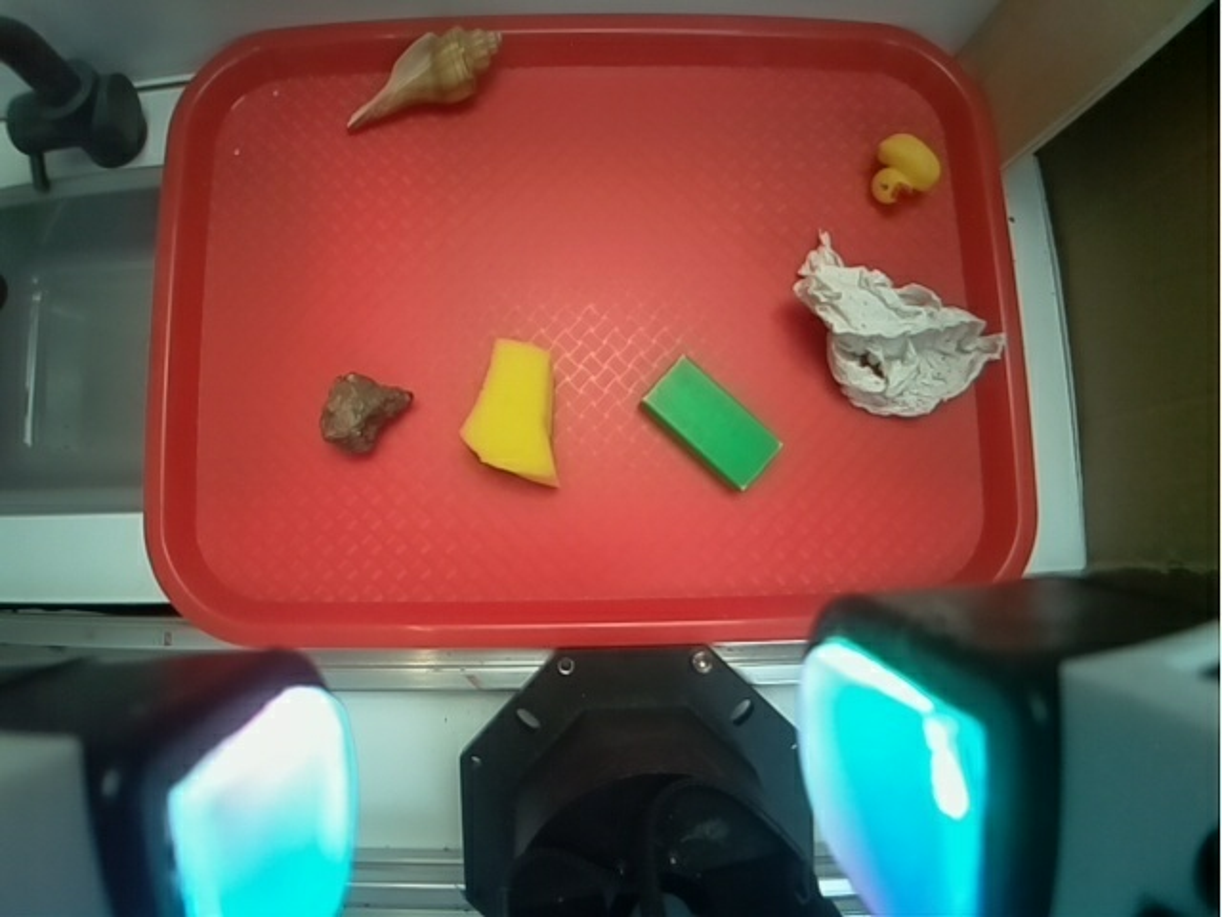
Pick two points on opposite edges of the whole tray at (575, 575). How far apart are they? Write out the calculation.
Actual size ≈ 40.6 cm
Opposite edges: (153, 332), (1018, 332)
Size in pixels = 1018 − 153 = 865 px
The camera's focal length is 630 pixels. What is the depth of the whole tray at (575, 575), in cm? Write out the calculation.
Distance = focal length × actual size / size in pixels = 630 × 40.6 / 865 = 29.6 cm
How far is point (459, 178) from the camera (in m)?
0.302
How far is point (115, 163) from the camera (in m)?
0.304
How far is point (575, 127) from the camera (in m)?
0.305
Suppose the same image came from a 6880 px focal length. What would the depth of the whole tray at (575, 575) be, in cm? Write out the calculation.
Distance = focal length × actual size / size in pixels = 6880 × 40.6 / 865 = 322.9 cm
